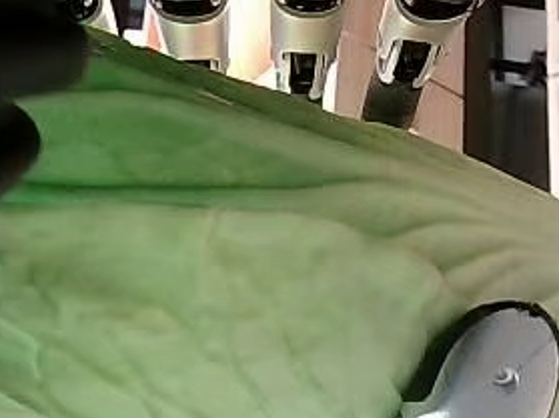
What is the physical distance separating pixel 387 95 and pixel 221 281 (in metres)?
0.075

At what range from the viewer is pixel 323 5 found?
0.424ft

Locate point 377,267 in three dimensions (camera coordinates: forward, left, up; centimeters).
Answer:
(11.6, -1.7, -1.0)

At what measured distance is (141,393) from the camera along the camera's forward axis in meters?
0.097

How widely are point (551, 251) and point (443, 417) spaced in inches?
1.81

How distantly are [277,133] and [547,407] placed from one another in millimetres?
72

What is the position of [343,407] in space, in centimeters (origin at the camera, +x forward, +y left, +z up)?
(11.3, -1.2, -3.6)

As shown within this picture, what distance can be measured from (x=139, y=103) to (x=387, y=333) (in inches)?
2.27

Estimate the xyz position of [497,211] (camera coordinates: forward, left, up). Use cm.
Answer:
(13.0, -4.3, -0.1)

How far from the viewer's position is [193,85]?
0.337 ft

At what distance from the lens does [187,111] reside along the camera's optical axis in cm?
9.9

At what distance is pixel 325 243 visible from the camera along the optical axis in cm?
11.1

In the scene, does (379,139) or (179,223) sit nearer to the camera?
(179,223)

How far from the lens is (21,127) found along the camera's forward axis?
68 mm

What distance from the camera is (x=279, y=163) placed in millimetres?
107

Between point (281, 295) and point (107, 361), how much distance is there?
3.1 cm

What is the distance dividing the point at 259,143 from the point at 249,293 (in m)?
0.024

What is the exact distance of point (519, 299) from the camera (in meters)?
0.127

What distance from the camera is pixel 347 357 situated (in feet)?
0.372
